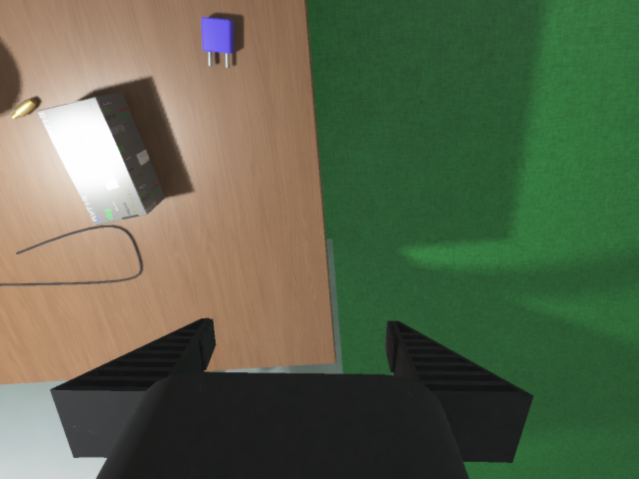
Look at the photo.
Can you tell how far the charger at (218, 37) is from the camera? 40.6 centimetres
what depth is the box at (104, 157) at 41.8 centimetres
Let me know the depth of the plug at (24, 108). 44.2 centimetres
is the camera less than 100 centimetres away from pixel (303, 138) yes
